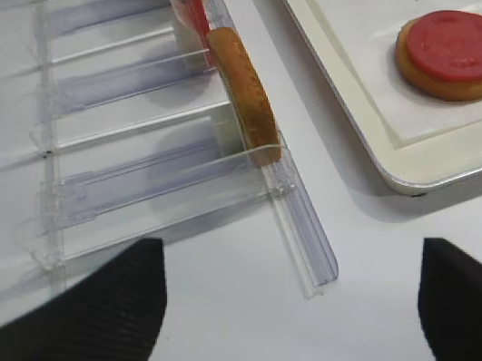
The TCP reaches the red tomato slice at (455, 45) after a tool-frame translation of 139 millimeters right, 27 millimeters up and 281 millimeters forward.
